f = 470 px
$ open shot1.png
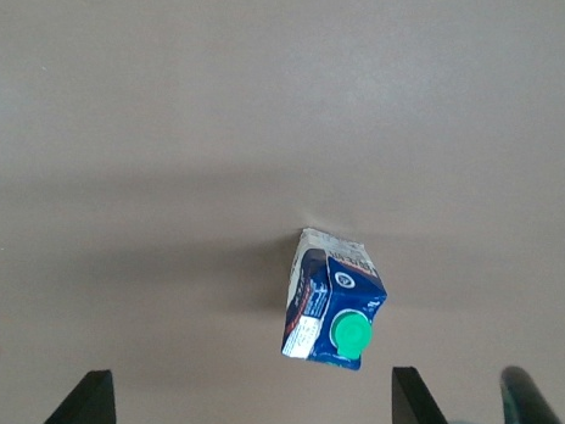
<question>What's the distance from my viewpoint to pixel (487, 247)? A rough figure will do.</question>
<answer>approx. 567mm</answer>
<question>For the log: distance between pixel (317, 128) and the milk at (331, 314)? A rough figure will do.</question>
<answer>approx. 242mm</answer>
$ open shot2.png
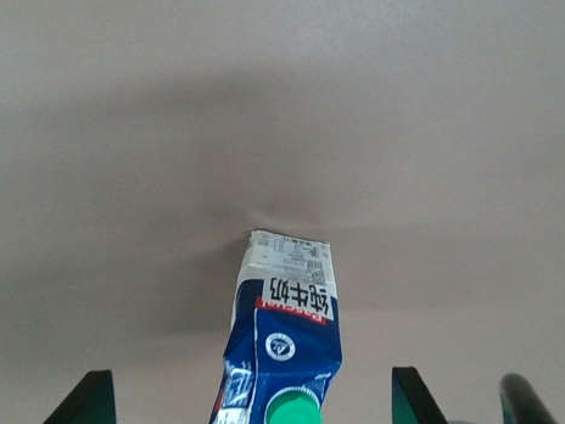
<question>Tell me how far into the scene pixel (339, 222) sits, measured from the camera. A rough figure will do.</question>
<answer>approx. 444mm</answer>
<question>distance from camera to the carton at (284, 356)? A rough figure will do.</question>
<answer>approx. 275mm</answer>
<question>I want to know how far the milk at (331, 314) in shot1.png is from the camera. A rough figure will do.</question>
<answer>approx. 380mm</answer>
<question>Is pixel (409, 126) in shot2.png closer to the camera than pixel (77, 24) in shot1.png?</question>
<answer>yes</answer>
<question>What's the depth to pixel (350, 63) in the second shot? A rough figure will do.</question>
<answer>approx. 394mm</answer>
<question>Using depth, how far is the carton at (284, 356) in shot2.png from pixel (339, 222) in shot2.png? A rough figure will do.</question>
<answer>approx. 192mm</answer>
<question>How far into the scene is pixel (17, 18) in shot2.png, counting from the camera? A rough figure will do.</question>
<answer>approx. 385mm</answer>
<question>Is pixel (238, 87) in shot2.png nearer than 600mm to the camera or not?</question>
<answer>yes</answer>
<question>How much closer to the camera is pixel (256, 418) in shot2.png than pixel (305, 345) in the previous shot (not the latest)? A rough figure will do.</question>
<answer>105mm</answer>
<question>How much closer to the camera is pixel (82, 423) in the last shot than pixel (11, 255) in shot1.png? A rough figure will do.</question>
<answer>456mm</answer>
